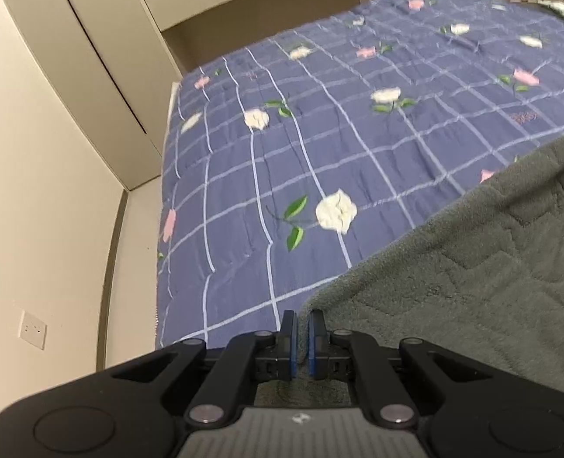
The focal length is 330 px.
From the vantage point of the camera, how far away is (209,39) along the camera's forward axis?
1298 millimetres

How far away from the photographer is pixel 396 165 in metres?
0.320

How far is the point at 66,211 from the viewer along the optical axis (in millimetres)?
1031

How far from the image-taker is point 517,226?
0.160m

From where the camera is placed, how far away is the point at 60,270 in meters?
0.902

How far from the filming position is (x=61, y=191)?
102.6cm

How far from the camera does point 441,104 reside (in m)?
0.369

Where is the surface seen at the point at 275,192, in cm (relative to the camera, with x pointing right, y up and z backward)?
(-0.7, 3.9, -34.9)

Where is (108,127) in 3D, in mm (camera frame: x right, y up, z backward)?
(-795, 467, -1280)

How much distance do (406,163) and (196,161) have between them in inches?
11.62

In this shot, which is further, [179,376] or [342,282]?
[342,282]

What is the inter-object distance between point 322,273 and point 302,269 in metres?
0.018

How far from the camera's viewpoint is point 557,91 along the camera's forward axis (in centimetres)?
32.3

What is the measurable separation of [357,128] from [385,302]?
0.279 m

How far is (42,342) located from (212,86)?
0.832m

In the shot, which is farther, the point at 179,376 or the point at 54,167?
the point at 54,167

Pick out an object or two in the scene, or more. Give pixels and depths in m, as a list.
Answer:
- grey quilted towel [495, 270]: 0.159 m
- purple checked floral cover [343, 143]: 0.370 m

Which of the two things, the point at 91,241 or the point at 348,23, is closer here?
the point at 348,23
